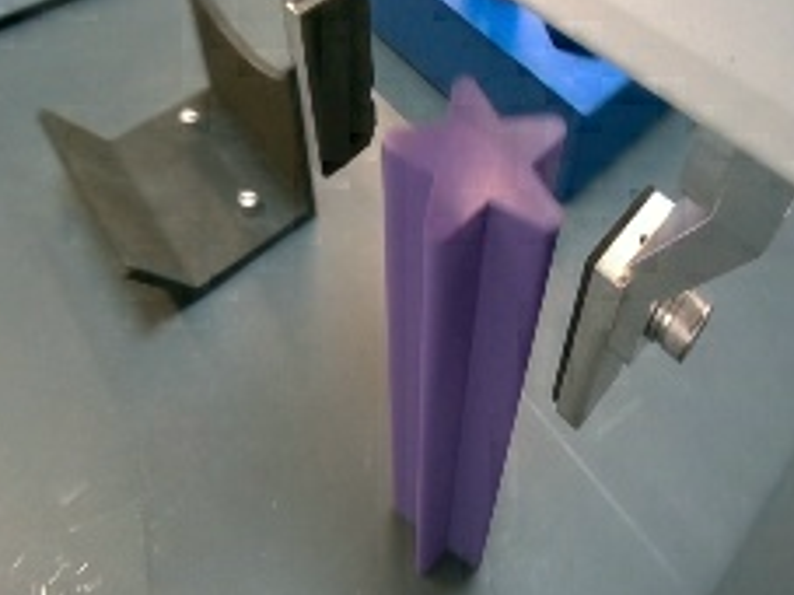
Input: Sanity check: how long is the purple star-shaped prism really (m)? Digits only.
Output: 0.147
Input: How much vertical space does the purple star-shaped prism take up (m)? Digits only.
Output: 0.149
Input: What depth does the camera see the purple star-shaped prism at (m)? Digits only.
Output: 0.116
